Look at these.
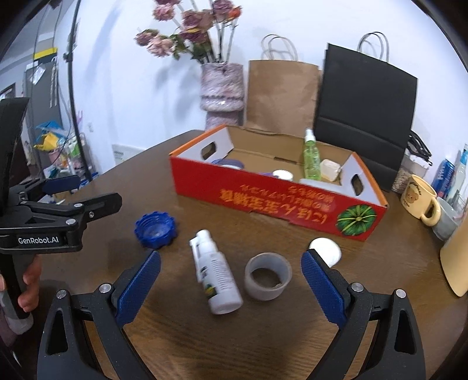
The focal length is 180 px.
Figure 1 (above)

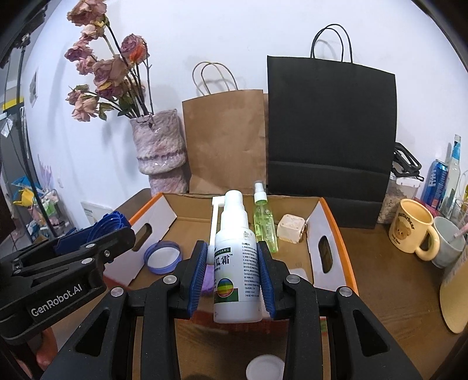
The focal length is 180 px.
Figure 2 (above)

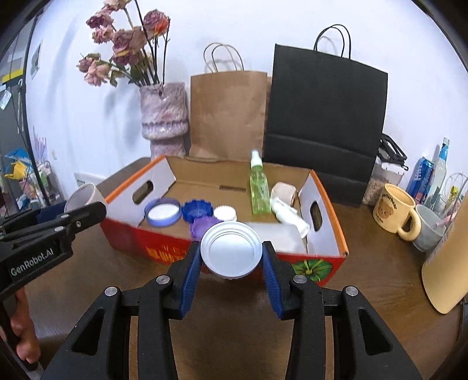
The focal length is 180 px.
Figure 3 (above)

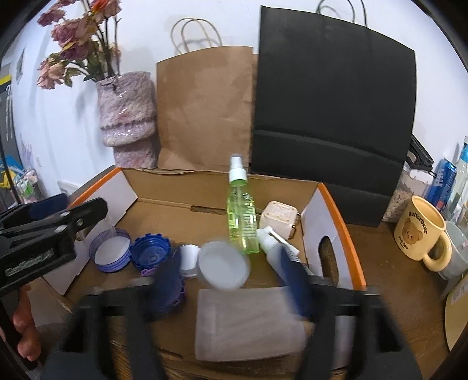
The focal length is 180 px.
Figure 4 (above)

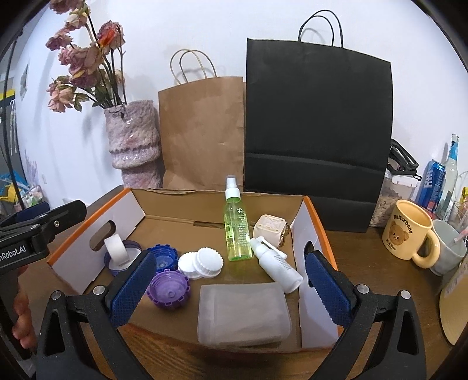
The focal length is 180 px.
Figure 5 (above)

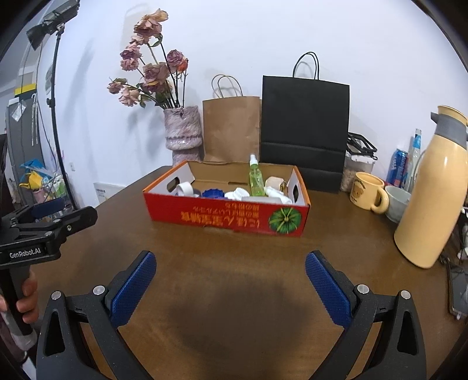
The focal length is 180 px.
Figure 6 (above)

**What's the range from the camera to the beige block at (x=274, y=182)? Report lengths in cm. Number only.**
46.2

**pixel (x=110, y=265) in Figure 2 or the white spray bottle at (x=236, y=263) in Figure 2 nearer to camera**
white spray bottle at (x=236, y=263) in Figure 2

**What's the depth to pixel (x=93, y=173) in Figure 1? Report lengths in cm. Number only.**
134.7

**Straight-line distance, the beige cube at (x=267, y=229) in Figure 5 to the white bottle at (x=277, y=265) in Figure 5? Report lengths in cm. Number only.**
6.3

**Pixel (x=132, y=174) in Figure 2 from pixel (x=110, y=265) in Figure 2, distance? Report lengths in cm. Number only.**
47.4

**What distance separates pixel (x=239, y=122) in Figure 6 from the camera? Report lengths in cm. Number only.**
52.6

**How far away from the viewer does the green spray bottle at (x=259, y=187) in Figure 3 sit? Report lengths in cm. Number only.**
30.8

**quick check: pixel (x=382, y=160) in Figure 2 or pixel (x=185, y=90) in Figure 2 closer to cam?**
pixel (x=382, y=160) in Figure 2

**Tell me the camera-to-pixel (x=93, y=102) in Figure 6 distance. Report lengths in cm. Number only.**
72.3

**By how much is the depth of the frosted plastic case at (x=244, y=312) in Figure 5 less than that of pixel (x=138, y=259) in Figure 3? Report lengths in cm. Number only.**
8.3

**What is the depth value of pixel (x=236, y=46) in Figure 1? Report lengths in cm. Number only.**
41.6

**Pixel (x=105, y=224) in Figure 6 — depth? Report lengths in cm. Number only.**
35.4

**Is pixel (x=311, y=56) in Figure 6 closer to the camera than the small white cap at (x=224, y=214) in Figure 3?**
no

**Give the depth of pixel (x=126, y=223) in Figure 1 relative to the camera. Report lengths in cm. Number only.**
23.2

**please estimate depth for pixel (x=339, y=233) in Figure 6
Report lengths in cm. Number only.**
31.5

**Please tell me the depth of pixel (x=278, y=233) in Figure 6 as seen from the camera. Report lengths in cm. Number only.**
31.8

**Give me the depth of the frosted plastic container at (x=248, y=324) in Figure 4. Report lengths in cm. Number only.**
11.0

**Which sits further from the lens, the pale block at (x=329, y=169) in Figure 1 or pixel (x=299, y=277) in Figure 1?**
pale block at (x=329, y=169) in Figure 1

